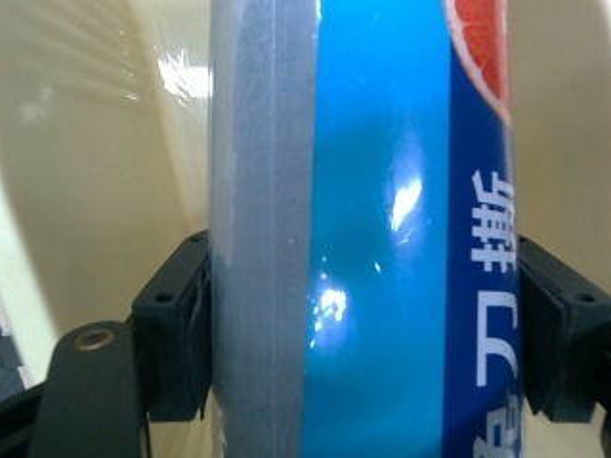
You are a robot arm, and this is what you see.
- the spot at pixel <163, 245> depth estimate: 0.19 meters
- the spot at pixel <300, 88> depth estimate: 0.06 meters
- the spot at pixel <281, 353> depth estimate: 0.07 meters
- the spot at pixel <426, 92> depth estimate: 0.06 meters
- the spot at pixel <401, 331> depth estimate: 0.06 meters
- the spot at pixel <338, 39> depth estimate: 0.06 meters
